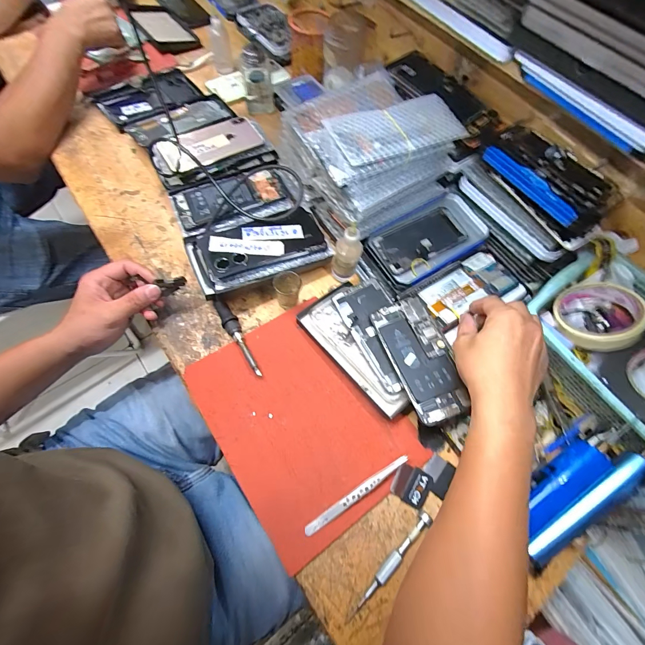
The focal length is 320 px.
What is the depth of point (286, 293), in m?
0.42
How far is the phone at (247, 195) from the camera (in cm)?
48.9
